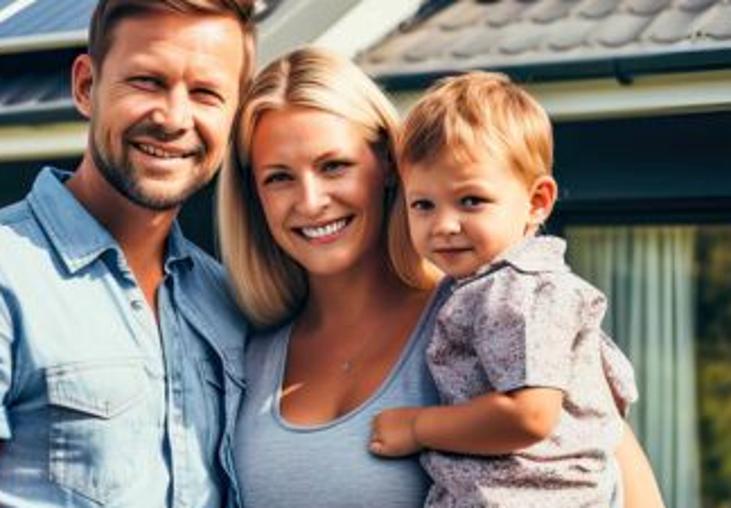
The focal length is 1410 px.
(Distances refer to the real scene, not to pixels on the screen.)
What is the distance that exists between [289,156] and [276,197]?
0.28ft

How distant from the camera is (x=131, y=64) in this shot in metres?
2.42

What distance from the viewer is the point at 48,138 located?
6936mm

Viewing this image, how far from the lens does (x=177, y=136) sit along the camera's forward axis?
7.94ft

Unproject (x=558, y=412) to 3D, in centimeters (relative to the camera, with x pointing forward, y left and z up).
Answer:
(247, -33, -27)

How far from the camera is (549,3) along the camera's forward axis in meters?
7.26

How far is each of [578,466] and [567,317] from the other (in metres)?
0.26

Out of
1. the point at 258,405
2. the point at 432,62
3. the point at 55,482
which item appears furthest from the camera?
the point at 432,62

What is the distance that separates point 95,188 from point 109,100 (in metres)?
0.18

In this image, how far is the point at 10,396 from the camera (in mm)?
2192

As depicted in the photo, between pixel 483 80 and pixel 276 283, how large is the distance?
561 millimetres

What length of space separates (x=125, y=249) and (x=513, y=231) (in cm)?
73

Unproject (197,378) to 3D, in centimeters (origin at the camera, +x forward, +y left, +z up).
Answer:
(253, 30, -22)

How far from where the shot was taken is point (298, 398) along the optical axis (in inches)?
103

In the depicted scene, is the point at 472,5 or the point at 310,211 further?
the point at 472,5

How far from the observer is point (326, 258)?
2633 millimetres

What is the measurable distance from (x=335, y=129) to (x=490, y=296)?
16.8 inches

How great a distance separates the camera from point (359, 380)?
260 cm

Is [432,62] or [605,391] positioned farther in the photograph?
[432,62]

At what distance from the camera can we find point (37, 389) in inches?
87.2

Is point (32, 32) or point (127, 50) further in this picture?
point (32, 32)

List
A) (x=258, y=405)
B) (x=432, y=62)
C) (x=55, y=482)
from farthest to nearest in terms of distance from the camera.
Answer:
1. (x=432, y=62)
2. (x=258, y=405)
3. (x=55, y=482)

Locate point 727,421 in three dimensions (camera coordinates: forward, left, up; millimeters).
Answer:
(11136, -2729, -1261)
